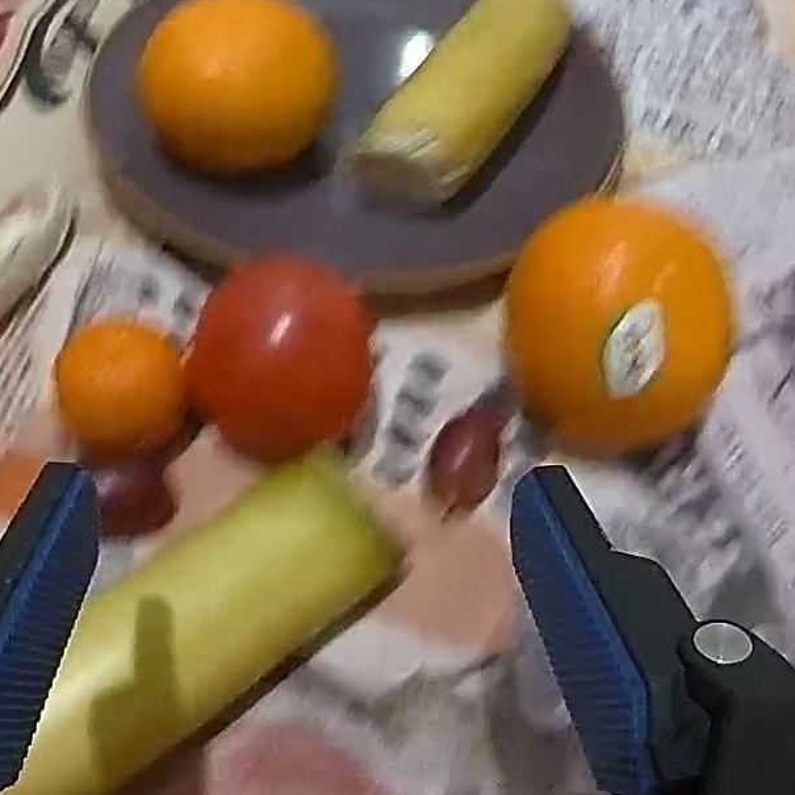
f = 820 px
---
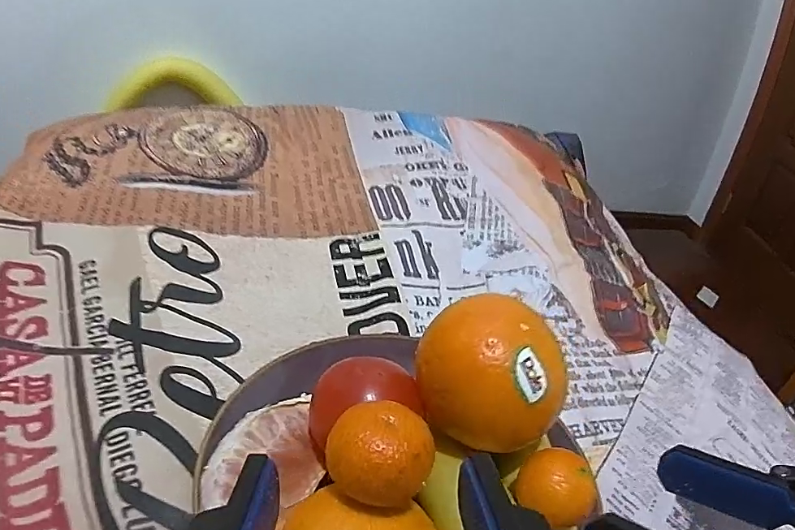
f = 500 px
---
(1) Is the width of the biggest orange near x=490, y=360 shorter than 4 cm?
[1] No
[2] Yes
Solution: [1]
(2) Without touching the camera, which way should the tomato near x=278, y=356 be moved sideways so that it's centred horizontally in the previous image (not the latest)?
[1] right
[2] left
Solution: [1]
